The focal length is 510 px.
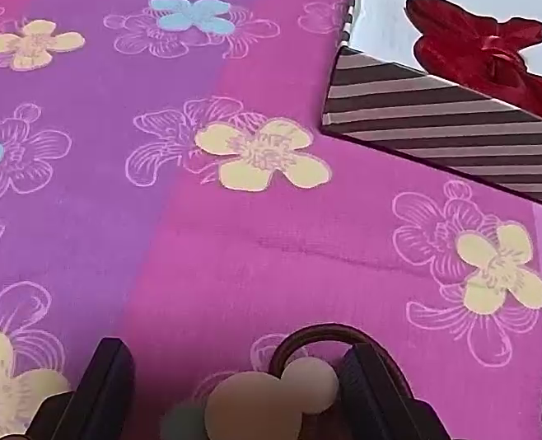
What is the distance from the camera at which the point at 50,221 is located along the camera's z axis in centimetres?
14.6

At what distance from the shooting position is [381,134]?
0.573 feet

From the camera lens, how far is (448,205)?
0.562 ft

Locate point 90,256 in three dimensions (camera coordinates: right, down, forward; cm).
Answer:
(-5.3, 1.1, 14.1)

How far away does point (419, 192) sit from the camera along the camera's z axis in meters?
0.17

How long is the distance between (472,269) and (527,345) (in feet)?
0.10

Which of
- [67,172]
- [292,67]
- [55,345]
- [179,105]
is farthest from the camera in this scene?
[292,67]

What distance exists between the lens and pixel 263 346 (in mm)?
133

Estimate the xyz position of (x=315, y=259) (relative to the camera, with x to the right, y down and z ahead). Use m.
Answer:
(0.013, 0.012, 0.151)

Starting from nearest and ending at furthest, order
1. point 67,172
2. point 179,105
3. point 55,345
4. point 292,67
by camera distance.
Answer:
point 55,345, point 67,172, point 179,105, point 292,67

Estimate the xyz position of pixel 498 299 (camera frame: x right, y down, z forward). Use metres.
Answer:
(0.074, 0.025, 0.152)

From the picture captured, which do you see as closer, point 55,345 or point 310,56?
point 55,345

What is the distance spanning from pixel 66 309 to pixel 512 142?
5.94 inches

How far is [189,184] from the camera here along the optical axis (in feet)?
0.53

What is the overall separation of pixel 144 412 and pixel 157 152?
3.41 inches

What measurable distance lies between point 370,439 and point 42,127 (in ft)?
0.49

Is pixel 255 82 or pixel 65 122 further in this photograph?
pixel 255 82

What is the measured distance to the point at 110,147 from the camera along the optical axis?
0.17m

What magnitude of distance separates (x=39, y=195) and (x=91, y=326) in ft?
0.17

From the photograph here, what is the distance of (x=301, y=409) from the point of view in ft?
0.39

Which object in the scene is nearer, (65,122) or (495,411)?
(495,411)

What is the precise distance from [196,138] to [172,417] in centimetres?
9.5

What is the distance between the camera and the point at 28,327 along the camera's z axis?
0.13 m
